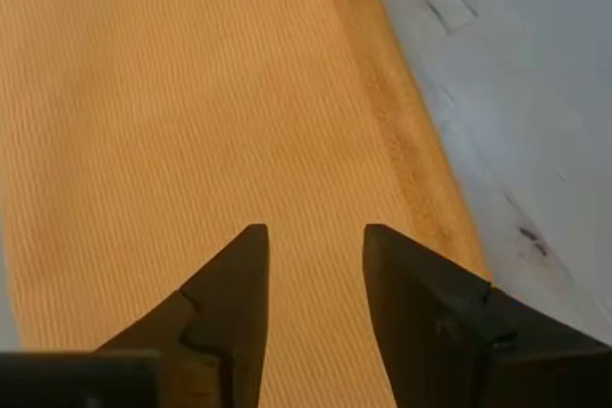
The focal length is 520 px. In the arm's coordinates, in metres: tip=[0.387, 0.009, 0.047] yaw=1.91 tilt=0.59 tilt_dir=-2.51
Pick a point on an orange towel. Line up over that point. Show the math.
Orange towel: at (206, 110)
Spot straight below the gripper: (335, 248)
Gap right in the picture ≈ -0.044 m
Gap up in the picture ≈ 0.049 m
Picture right, in the arm's axes = (cos(yaw), sin(yaw)) = (cos(1.91), sin(1.91)) = (-0.333, 0.943)
Picture up, in the arm's axes = (-sin(yaw), cos(yaw)) = (-0.943, -0.333)
Move = gap right * picture right + gap up * picture up = -0.044 * (-0.333, 0.943) + 0.049 * (-0.943, -0.333) = (-0.032, -0.058) m
Target = tip + move = (0.387, 0.009) + (-0.032, -0.058) = (0.355, -0.049) m
Distance to move = sqrt((-0.032)^2 + (-0.058)^2) = 0.066 m
Already lined up (within 0.02 m)? 0.066 >= 0.02, so no
